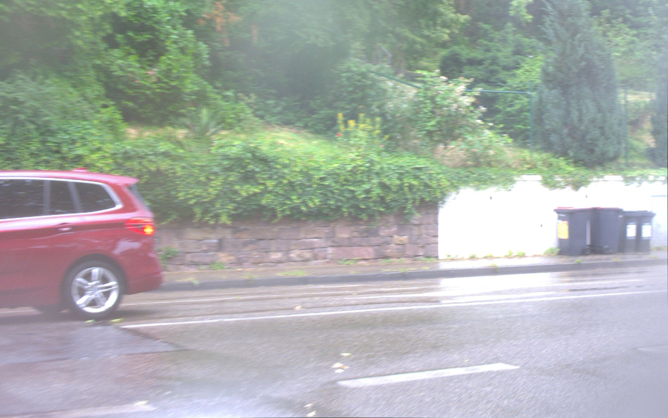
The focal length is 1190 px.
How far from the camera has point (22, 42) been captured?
22.7m

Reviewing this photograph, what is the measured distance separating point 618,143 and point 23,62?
13101mm

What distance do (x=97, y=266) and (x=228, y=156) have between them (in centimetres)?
935

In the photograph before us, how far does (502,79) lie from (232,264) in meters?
13.9

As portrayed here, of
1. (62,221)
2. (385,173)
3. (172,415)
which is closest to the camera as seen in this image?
(172,415)

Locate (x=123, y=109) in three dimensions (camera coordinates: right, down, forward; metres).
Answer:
(-4.38, -1.98, 25.04)

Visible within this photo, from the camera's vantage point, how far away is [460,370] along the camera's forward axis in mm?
9249

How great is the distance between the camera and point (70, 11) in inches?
864

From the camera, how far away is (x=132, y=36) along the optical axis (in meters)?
25.1

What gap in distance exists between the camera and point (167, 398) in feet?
26.8

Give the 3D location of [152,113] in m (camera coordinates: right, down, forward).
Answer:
(-3.79, -1.93, 25.19)

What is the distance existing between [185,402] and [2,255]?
4.76m

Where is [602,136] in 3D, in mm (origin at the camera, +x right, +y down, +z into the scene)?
(6058, -1527, 26646)

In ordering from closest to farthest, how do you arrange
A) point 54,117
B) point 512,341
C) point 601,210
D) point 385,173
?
point 512,341 < point 54,117 < point 385,173 < point 601,210

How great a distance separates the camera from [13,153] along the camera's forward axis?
1950 centimetres

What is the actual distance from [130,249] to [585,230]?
14.7 metres

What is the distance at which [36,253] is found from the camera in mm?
12150

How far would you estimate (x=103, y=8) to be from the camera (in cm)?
2260

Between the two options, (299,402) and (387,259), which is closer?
(299,402)

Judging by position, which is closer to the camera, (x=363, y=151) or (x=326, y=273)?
(x=326, y=273)

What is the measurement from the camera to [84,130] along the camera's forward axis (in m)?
20.3

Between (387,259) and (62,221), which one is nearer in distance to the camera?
(62,221)

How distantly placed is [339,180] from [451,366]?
43.9 ft
